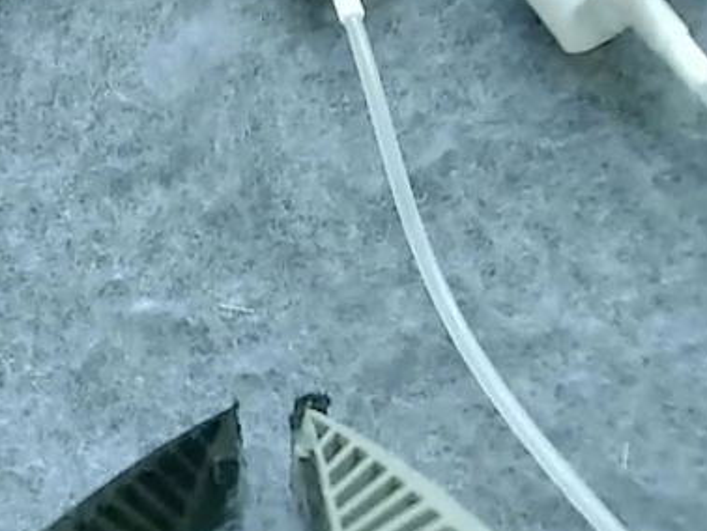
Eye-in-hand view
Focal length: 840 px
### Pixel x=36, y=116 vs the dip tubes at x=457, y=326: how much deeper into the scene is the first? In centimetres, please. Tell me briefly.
2.8 cm more distance.

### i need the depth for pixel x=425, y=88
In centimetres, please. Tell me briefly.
Approximately 14.5 cm.

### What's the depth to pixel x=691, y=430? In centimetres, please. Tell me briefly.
12.7 cm, roughly.

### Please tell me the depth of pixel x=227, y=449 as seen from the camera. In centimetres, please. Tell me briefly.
Approximately 12.1 cm.

